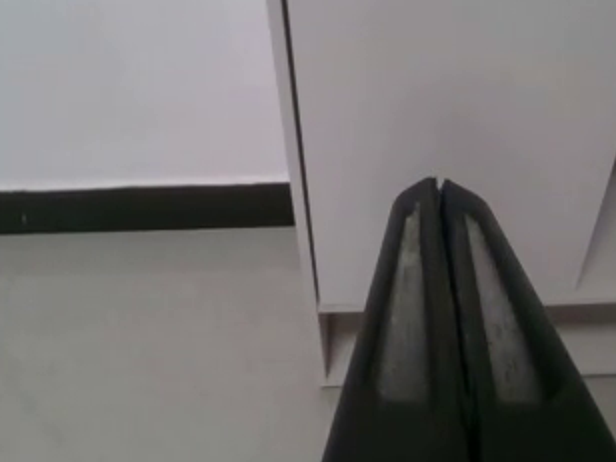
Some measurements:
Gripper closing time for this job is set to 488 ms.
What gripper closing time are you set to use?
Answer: 488 ms
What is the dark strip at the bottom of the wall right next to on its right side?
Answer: The white cabinet
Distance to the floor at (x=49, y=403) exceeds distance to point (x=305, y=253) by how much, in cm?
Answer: 20.0
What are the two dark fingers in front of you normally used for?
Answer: Gripping and holding objects
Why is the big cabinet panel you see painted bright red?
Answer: It isn't red; it's white
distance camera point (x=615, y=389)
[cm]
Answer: 69.1
